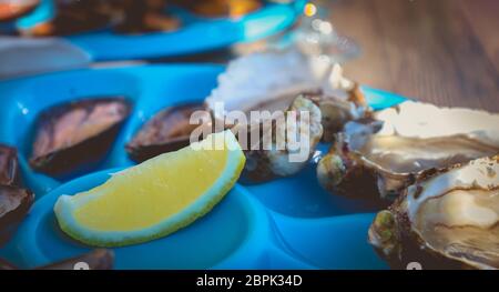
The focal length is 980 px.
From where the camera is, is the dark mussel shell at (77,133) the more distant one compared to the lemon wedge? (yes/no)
Yes.
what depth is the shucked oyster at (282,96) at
The depth of the shucked oyster at (282,96) is 446 millimetres.
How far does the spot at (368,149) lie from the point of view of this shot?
The camera's distance to the spot at (368,149) comes out to 402 millimetres.
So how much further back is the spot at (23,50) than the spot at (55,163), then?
Compared with the spot at (55,163), the spot at (23,50) is farther from the lens by 79 millimetres.
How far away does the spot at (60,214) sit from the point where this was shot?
The z-distance from the camera to the spot at (60,214) is 368 millimetres.
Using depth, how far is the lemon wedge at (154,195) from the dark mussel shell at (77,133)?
Between the lemon wedge at (154,195) and the dark mussel shell at (77,133), the distance is 82 millimetres.
